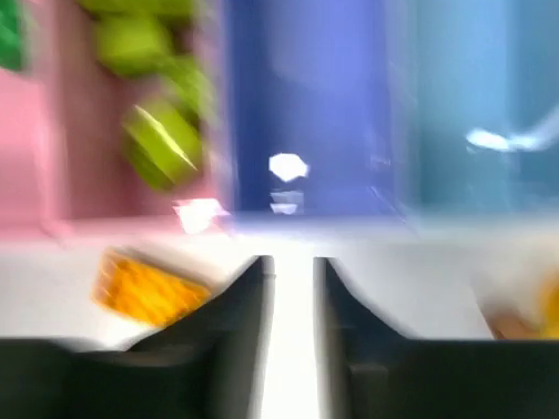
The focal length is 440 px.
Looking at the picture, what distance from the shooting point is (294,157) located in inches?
9.63

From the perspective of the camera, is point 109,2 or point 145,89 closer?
point 109,2

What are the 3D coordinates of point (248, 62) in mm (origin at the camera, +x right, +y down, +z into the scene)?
(-16, -80, 238)

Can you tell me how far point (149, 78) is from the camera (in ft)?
0.818

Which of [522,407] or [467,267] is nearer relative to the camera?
[522,407]

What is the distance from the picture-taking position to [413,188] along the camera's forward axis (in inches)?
9.37

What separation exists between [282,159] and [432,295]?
11.5 centimetres

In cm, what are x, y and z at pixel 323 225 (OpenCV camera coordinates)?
(1.8, 0.6, 17.3)

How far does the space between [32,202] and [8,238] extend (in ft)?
0.098

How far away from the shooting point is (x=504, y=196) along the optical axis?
0.231 m

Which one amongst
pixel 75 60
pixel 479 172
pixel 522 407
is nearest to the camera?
pixel 522 407

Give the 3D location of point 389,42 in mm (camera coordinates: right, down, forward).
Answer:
(44, -67, 172)

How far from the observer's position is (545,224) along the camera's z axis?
0.761 ft

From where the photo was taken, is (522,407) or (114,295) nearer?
(522,407)

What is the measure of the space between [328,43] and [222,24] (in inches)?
2.97

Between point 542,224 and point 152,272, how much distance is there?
0.218 meters

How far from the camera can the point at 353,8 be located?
23.5 cm

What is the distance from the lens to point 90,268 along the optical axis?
0.268 metres

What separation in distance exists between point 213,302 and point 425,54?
0.192 metres

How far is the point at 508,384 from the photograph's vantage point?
0.031m

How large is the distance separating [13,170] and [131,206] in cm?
7.7

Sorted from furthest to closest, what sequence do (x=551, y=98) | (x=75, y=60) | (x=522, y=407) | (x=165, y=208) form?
(x=165, y=208), (x=75, y=60), (x=551, y=98), (x=522, y=407)

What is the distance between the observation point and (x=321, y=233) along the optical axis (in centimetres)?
24.9
